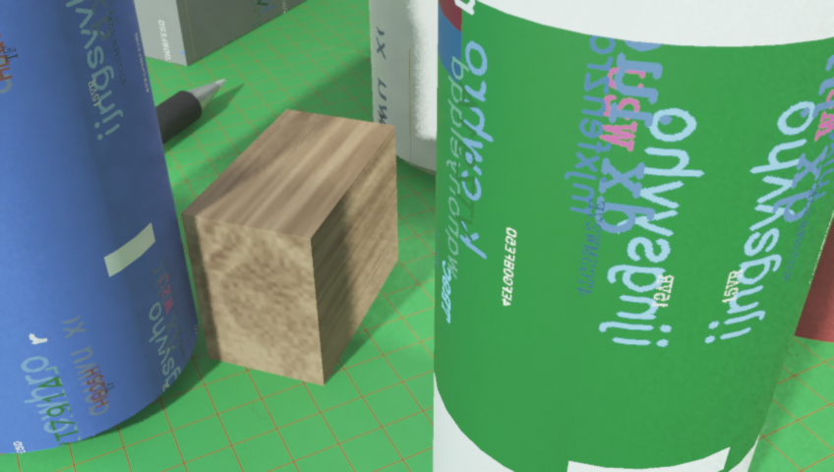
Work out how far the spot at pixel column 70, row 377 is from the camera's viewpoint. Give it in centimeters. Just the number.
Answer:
17.7
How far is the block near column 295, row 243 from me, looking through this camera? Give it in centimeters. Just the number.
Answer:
18.5
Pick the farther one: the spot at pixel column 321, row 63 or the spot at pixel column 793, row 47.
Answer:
spot at pixel column 321, row 63
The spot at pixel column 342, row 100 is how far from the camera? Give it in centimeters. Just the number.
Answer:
34.1
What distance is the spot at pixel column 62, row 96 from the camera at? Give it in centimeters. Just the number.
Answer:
15.0
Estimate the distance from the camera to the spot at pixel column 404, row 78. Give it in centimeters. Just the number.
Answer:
27.1
